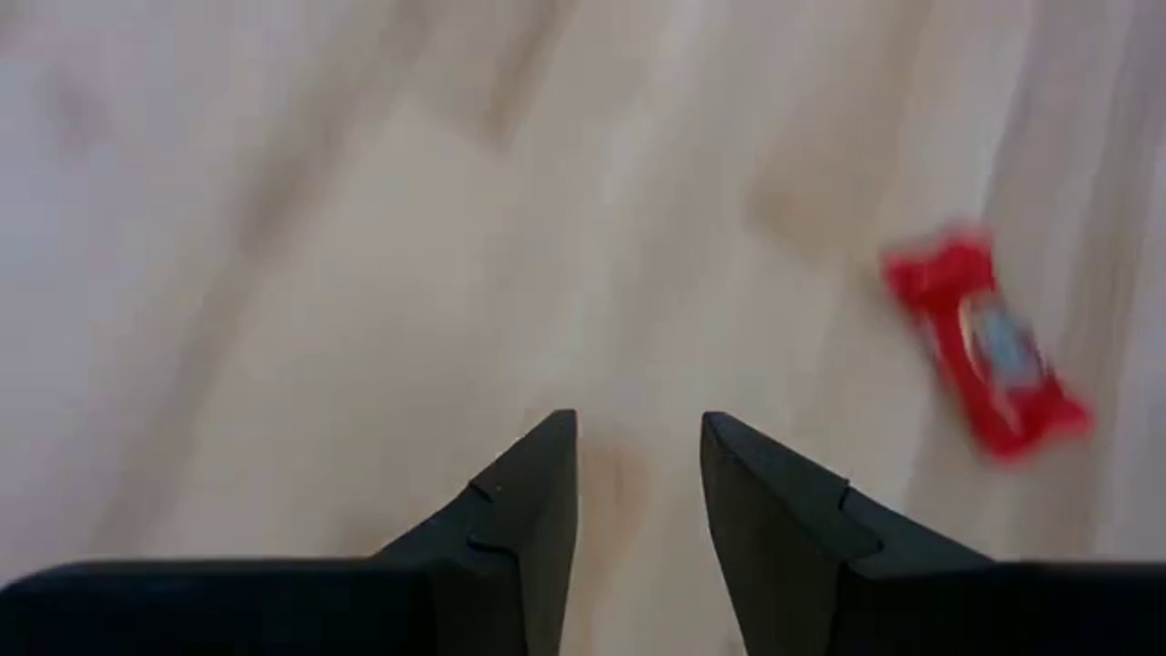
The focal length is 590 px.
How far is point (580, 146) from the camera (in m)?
0.213
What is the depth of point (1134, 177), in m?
0.249
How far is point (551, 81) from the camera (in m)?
0.215
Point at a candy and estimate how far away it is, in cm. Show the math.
Pixel: (1017, 403)
Edge pixels: (939, 369), (1019, 323)
Span in the image = √((1019 - 939)² + (369 - 323)²) = 92 px
Actual span ≈ 3.3 cm
Depth = focal length × actual span / span in the image = 590 × 3.3 / 92 = 21.2 cm
